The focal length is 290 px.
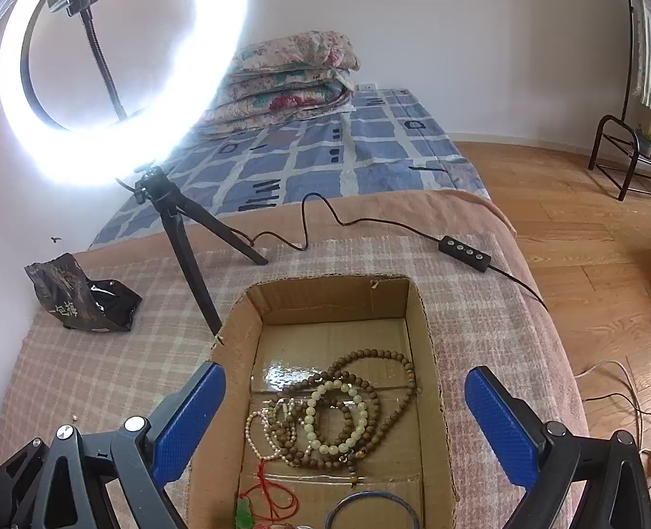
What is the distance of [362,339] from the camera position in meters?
0.277

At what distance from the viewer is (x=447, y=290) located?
12.03 inches

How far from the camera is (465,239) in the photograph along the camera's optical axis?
0.358 metres

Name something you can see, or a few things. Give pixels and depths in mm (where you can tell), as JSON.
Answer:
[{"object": "pale bead bracelet", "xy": [336, 416]}, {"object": "black tripod", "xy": [185, 240], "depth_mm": 279}, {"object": "controller", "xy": [465, 247], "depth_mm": 333}, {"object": "black snack bag", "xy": [82, 294]}, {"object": "dark bangle", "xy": [373, 527]}, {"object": "open cardboard box", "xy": [427, 343], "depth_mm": 205}]

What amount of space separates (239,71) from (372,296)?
3.002 feet

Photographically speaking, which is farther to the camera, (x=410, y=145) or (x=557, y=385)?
(x=410, y=145)

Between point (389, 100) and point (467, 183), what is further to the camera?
point (389, 100)

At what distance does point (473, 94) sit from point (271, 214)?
1.367m

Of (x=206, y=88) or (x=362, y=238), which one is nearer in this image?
(x=206, y=88)

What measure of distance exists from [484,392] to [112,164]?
1.032 feet

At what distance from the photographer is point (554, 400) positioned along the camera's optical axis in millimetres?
185

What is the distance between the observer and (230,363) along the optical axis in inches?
9.49

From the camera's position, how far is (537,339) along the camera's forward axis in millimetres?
235

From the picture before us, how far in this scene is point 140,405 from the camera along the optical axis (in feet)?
0.859

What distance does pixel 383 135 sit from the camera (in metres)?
0.722

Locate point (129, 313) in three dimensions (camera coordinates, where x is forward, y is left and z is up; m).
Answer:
(0.360, 0.299, -0.069)

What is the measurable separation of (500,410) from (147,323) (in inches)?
16.64

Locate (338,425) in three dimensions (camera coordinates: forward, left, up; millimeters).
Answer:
(220, -10, -137)
